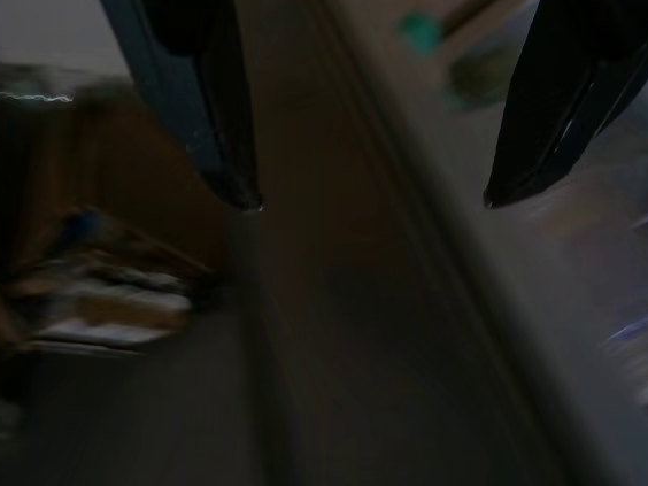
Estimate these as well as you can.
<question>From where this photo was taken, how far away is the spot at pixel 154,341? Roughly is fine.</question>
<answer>34 inches.</answer>
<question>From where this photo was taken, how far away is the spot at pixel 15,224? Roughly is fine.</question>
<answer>30 inches.</answer>
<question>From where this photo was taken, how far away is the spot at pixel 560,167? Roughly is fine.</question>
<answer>3 inches.</answer>
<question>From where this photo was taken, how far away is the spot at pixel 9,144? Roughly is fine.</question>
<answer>32 inches.</answer>
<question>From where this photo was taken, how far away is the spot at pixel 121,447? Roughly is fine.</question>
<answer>32 inches.</answer>
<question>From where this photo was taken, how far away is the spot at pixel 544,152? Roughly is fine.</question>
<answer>3 inches.</answer>
